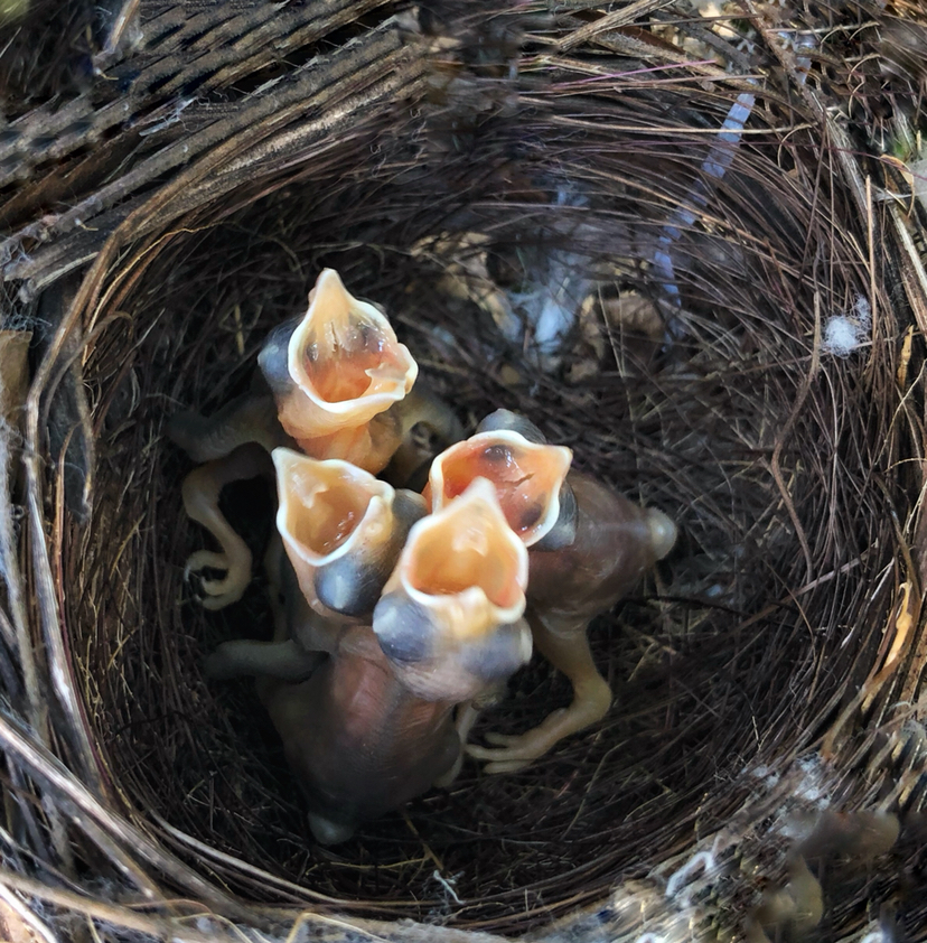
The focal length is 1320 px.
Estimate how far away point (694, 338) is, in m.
0.131
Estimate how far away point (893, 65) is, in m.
0.111
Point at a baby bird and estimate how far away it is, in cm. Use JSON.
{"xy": [560, 561], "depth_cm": 11.7}
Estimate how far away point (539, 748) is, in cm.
12.4
